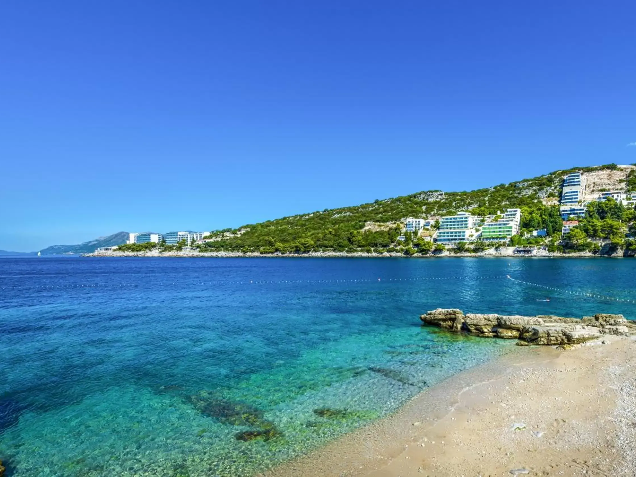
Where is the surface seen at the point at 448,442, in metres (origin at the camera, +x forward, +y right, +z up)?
(10.38, 3.57, -5.57)

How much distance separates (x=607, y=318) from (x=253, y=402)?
2365cm

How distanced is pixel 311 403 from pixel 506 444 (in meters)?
6.66

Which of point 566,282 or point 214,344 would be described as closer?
point 214,344

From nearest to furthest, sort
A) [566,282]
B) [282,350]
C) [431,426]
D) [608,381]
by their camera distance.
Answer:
[431,426], [608,381], [282,350], [566,282]

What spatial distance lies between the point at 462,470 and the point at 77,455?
10286mm

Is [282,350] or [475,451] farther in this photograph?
[282,350]

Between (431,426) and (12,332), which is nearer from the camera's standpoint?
(431,426)

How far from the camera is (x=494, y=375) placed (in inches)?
630

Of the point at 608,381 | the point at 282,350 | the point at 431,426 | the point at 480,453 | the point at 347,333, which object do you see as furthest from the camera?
the point at 347,333

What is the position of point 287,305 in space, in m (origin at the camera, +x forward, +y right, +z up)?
(39.35, -2.94, -6.81)

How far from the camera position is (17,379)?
57.1ft

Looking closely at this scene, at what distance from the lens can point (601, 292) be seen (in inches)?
1695

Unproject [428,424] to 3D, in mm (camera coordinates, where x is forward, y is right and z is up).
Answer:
(11630, 3372, -5677)

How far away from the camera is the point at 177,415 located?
44.1 feet

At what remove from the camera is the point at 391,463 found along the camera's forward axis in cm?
957

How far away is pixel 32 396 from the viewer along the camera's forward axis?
608 inches

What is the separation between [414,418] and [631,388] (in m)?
8.23

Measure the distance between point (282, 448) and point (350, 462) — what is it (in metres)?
2.06

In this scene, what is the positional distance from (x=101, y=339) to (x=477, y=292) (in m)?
38.7

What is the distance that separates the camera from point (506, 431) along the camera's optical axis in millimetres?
10665

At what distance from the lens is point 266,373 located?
17.9 meters

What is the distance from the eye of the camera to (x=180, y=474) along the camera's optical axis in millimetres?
9914
